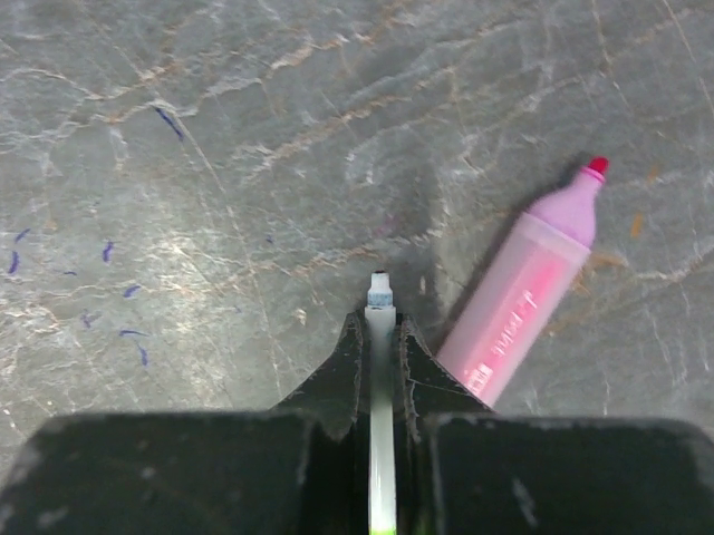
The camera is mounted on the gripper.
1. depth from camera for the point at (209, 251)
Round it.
Around 0.15m.
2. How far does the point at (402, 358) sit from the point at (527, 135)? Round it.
Estimated: 0.08m.
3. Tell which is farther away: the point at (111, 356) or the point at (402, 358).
The point at (111, 356) is farther.
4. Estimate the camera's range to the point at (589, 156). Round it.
The depth is 0.14m.
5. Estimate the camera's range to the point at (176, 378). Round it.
0.16m, roughly.
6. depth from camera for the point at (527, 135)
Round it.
I'd estimate 0.14m.
